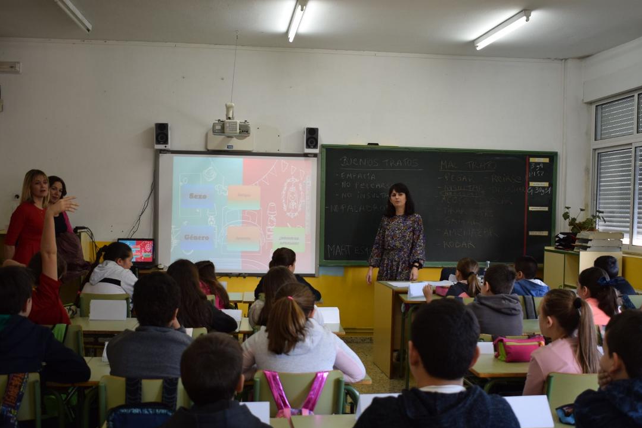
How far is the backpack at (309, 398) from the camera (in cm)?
228.3
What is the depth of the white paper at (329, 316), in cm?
385.2
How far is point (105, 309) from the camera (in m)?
3.758
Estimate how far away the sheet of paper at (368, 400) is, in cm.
180.9
